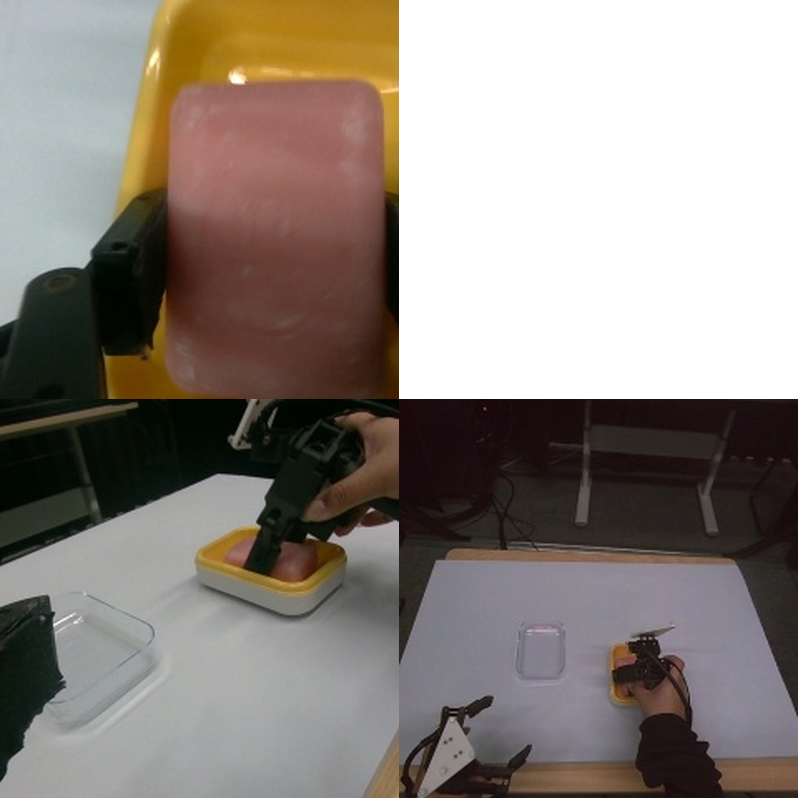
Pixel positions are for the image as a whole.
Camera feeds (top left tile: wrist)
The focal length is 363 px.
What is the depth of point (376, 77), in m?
0.112
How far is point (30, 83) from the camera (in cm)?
14.6
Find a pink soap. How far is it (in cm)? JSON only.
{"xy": [277, 233], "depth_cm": 7.2}
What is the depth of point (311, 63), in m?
0.114
